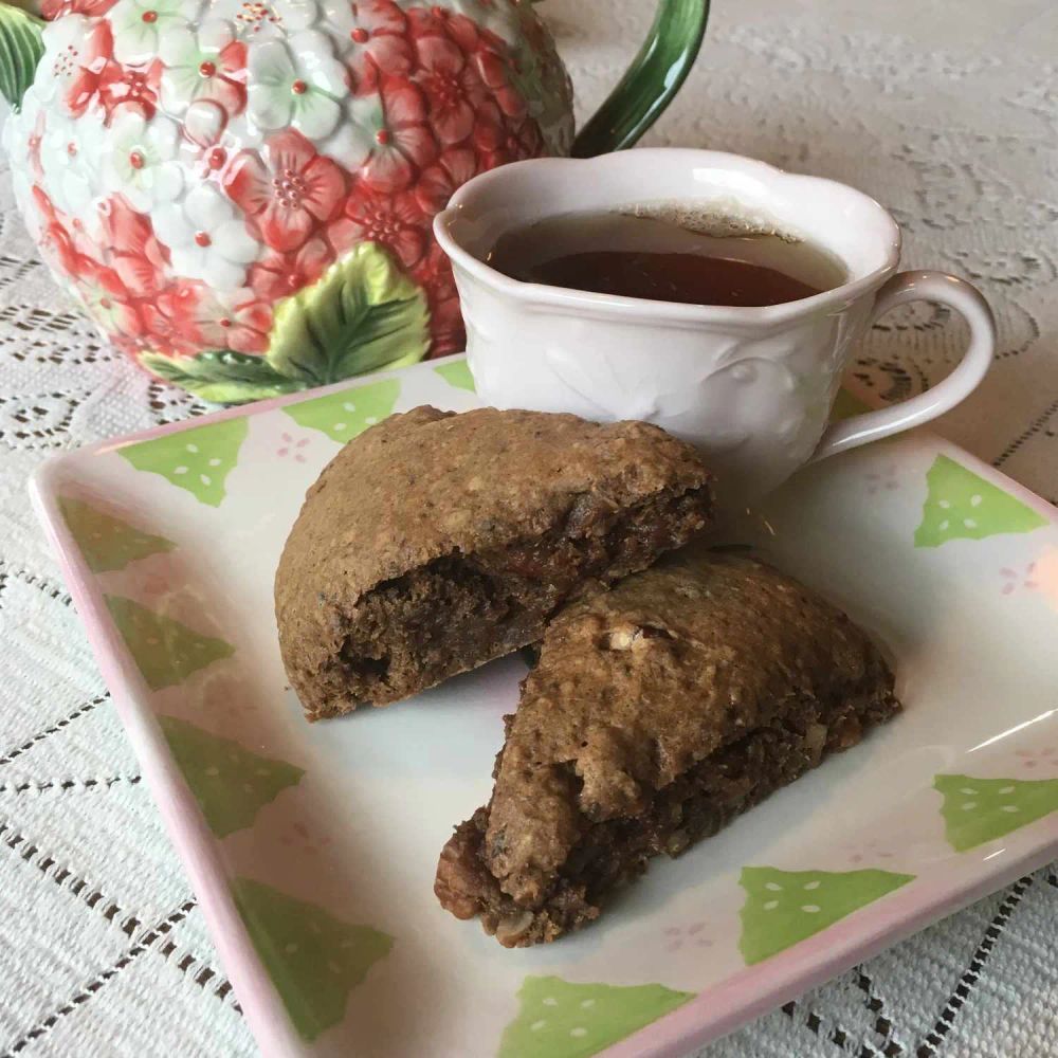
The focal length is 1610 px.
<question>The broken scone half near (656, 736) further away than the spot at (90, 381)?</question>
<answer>nope</answer>
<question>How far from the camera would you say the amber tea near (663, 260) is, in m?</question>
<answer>about 0.339 m</answer>
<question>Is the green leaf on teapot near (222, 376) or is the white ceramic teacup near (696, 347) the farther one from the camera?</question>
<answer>the green leaf on teapot</answer>
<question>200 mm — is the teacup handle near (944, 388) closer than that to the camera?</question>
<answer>nope</answer>
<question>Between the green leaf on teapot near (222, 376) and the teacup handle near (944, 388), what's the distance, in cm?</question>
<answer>about 16.6 cm</answer>
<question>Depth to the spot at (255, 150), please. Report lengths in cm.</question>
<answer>about 33.6 cm</answer>
